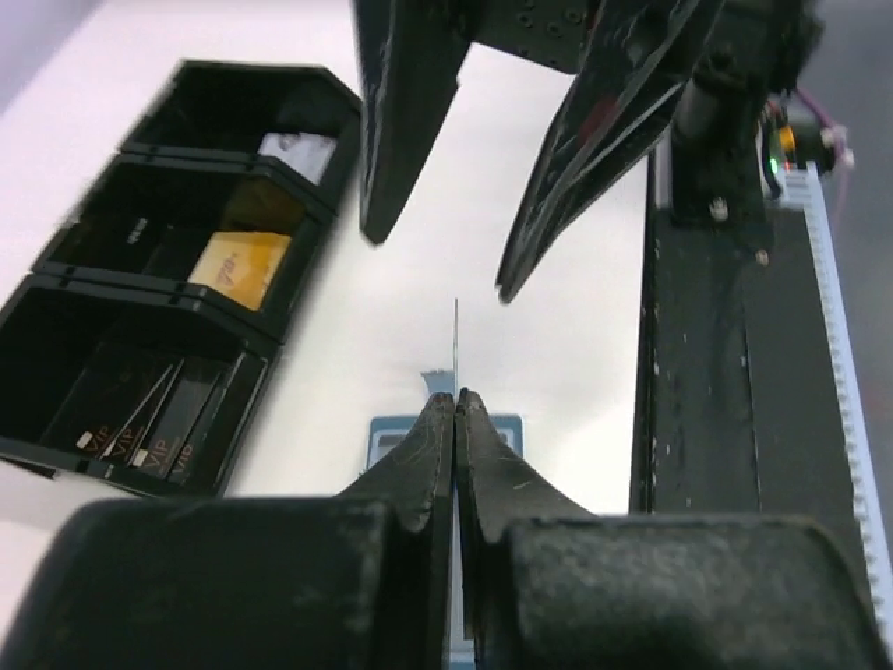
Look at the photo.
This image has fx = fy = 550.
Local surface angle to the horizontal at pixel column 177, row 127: 83°
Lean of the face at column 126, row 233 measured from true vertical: 4°
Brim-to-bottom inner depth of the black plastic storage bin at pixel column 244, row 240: 0.066 metres
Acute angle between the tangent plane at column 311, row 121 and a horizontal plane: 85°
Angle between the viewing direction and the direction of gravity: 32°
